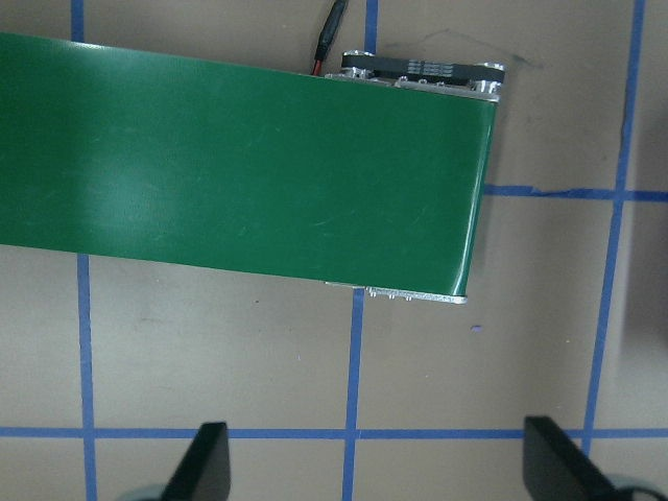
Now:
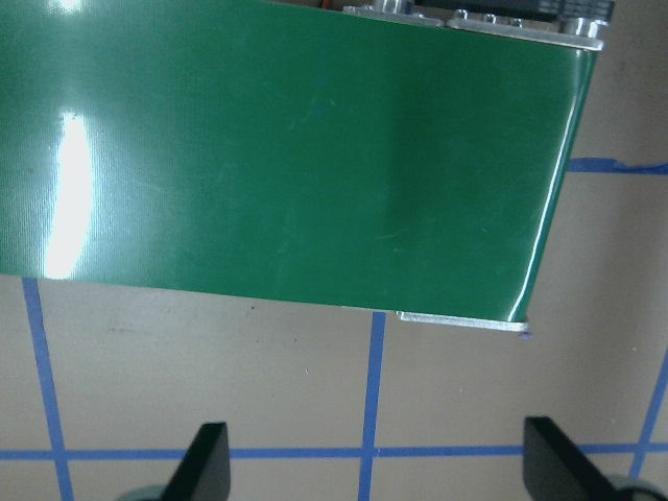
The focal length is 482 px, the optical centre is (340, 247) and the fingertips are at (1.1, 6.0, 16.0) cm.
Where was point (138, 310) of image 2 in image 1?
[166, 303]
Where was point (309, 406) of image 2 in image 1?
[301, 389]
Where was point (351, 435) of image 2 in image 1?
[336, 417]
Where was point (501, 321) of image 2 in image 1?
[445, 295]
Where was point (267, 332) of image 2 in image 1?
[268, 323]
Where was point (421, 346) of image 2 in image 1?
[392, 336]
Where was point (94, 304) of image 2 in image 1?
[132, 297]
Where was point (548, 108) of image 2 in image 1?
[465, 139]
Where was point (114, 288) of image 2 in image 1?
[147, 283]
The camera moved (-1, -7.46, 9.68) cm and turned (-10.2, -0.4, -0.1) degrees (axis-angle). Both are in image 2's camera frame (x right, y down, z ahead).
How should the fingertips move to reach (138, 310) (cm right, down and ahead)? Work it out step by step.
Match in image 1: (166, 303)
Lens distortion: small
Corrected for the turn = (166, 303) rotated by (10.2, 0.4, 0.1) degrees = (171, 217)
Shift in y = 217 - 310 = -93 px
Pixels from centre = 217 - 247 = -30 px
Depth = (focal length × move down - pixels from centre × move ahead) / shift = (482 × (-7.46) - (-30) × 9.68) / (-93) = (-3595.72 - (-290.4)) / (-93) = -3305.32 / (-93) = 35.5 cm
Right of the camera = (x - centre x) × depth / focal length = (138 - 340) × 35.5 / 482 = -14.9 cm
Down from the camera = (y - centre y) × depth / focal length = (310 - 247) × 35.5 / 482 = 4.6 cm
Offset = (right, down, depth) - fingertips = (-14.9, 4.6, 35.5) - (1.1, 6.0, 16.0) = (-16.0, -1.4, 19.5) cm
Is that point where the fingertips would close? no
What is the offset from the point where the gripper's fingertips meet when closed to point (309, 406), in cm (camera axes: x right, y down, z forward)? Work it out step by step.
Match in image 1: (301, 389)
Lens distortion: small
Corrected for the turn = (301, 389) rotated by (10.2, 0.4, 0.1) degrees = (306, 299)
Shift in y = 299 - 406 = -107 px
Pixels from centre = 299 - 247 = 52 px
Depth = (focal length × move down - pixels from centre × move ahead) / shift = (482 × (-7.46) - 52 × 9.68) / (-107) = (-3595.72 - 503.36) / (-107) = -4099.08 / (-107) = 38.3 cm
Right of the camera = (x - centre x) × depth / focal length = (309 - 340) × 38.3 / 482 = -2.5 cm
Down from the camera = (y - centre y) × depth / focal length = (406 - 247) × 38.3 / 482 = 12.6 cm
Offset = (right, down, depth) - fingertips = (-2.5, 12.6, 38.3) - (1.1, 6.0, 16.0) = (-3.6, 6.6, 22.3) cm
Is that point where the fingertips would close? no
